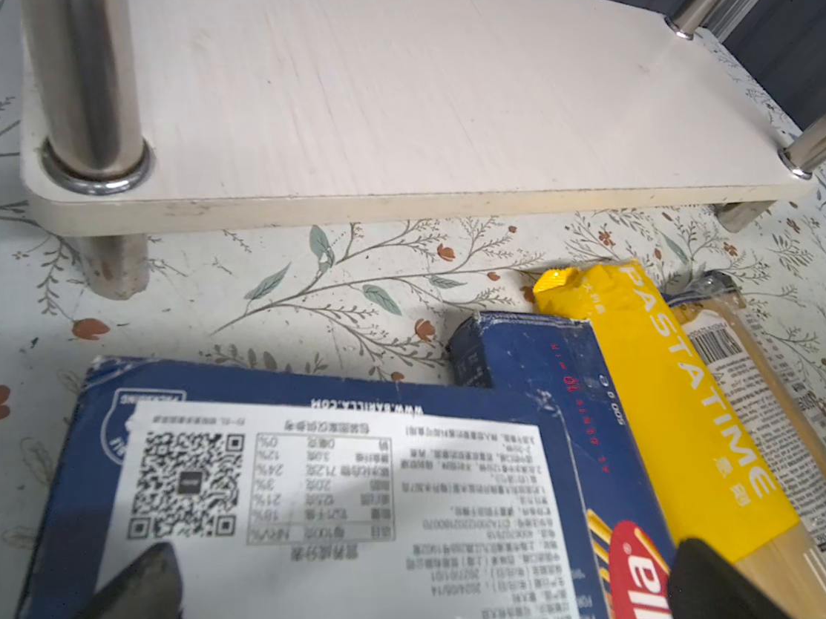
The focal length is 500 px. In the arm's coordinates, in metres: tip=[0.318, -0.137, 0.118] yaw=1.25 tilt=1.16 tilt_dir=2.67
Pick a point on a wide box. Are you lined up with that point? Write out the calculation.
Wide box: pixel (329, 532)
Where the gripper would land if it went straight down: (376, 598)
Offset right in the image ≈ -0.013 m
Offset up in the image ≈ 0.013 m
Image right, in the arm's axes = (cos(yaw), sin(yaw)) = (cos(1.25), sin(1.25)) = (0.315, 0.949)
Image up, in the arm's axes = (-sin(yaw), cos(yaw)) = (-0.949, 0.315)
Move = offset right × image right + offset up × image up = -0.013 × (0.315, 0.949) + 0.013 × (-0.949, 0.315) = (-0.016, -0.008) m
Target = tip + move = (0.318, -0.137) + (-0.016, -0.008) = (0.302, -0.145) m
Distance to move = √((-0.016)² + (-0.008)²) = 0.018 m
Lined up (within 0.02 m)? 0.018 < 0.02, so yes
